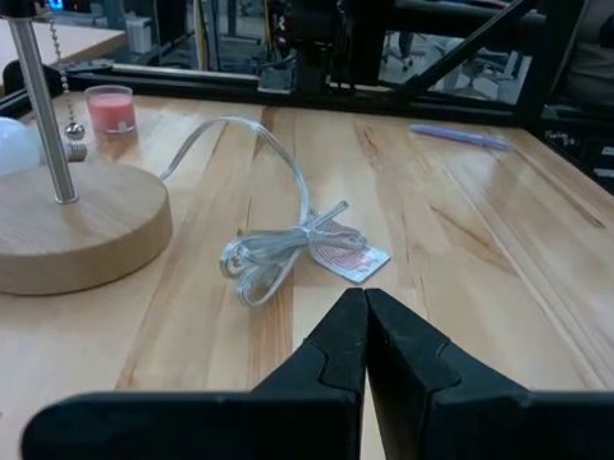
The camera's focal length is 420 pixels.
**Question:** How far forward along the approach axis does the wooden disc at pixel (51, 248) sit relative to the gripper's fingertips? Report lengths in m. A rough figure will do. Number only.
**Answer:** 0.14

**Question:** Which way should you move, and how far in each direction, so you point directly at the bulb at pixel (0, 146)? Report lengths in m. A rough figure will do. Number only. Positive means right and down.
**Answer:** (-0.28, -0.01)

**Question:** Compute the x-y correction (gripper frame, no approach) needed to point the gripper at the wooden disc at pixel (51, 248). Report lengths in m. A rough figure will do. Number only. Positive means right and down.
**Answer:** (-0.18, 0.04)

